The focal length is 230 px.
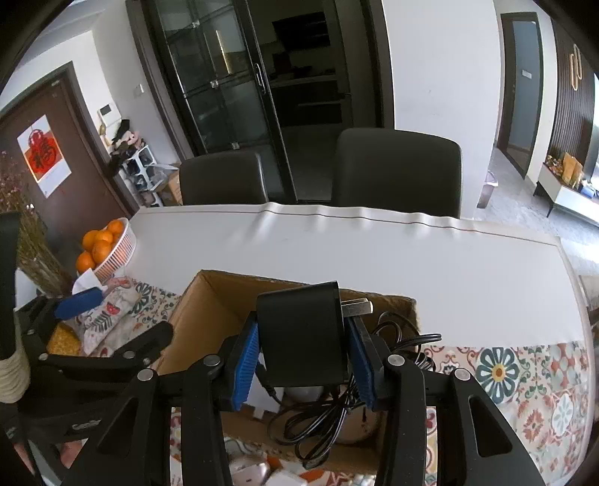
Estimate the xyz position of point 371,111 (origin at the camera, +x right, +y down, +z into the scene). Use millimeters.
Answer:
(425, -896, 1169)

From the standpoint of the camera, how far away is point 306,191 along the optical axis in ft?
6.121

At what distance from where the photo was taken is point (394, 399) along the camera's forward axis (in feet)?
0.187

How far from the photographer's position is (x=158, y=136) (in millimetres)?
1432

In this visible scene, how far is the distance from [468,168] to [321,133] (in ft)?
7.093

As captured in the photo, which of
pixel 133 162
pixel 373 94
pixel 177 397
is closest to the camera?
pixel 177 397

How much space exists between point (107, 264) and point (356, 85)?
1.487m

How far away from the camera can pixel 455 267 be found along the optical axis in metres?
0.361

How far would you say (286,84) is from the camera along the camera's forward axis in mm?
2517

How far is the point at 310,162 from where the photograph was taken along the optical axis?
87.02 inches

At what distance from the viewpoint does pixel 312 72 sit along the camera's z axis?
2.372 metres

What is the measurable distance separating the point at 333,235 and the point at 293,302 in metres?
0.378

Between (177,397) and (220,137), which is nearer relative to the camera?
(177,397)

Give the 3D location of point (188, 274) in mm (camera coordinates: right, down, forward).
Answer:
(-257, 38, 475)

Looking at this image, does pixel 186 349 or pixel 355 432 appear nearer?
pixel 355 432

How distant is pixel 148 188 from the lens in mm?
1598

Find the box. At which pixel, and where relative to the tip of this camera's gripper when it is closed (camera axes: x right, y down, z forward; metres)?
(210, 299), offset (-0.118, 0.017, 0.143)

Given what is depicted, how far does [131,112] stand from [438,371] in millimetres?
2385

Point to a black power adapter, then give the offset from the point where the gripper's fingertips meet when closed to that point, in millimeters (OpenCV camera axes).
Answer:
(303, 329), offset (-1, -3, -27)
